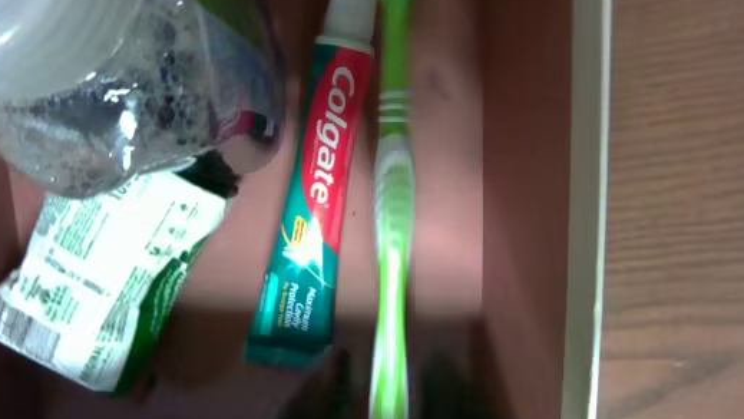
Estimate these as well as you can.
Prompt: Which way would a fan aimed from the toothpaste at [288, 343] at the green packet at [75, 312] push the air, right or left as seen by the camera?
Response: Left.

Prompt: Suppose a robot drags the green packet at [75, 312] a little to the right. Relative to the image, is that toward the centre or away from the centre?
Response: Toward the centre.

